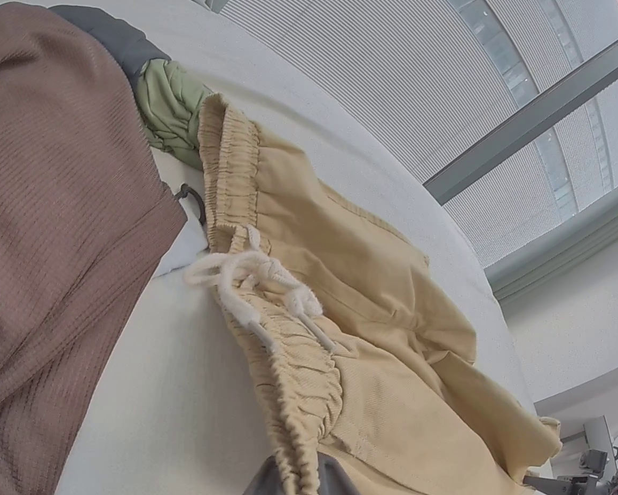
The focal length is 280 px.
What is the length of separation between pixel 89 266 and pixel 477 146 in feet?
5.427

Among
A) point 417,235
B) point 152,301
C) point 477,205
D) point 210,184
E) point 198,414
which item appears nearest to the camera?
point 198,414

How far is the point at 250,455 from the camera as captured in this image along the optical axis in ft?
0.400

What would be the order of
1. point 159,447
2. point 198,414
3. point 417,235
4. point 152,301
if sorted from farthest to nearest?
point 417,235 > point 152,301 > point 198,414 > point 159,447

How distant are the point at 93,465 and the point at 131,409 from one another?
0.105ft

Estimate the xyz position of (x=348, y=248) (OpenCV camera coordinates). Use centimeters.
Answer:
(2.7, 0.0, 19.7)

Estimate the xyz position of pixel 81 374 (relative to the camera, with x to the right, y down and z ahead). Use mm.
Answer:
(-103, 52, 92)

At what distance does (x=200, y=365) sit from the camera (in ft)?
0.458

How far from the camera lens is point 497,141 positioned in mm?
1247

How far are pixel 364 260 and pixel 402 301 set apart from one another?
0.054 meters

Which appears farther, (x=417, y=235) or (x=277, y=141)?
(x=417, y=235)

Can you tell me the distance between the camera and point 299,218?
0.192 metres

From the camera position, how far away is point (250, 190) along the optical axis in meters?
0.189

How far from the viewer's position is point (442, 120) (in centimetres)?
126.7

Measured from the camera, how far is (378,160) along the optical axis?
0.814 m

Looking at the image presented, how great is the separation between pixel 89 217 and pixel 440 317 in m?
0.296

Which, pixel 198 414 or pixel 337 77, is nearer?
pixel 198 414

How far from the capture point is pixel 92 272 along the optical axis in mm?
109

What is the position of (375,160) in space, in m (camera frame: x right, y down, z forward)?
(0.184, -0.243, 0.770)

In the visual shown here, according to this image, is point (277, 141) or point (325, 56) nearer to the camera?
point (277, 141)

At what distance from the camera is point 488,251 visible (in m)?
1.674

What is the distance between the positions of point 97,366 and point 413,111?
1.461m

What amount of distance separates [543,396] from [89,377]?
2.260m
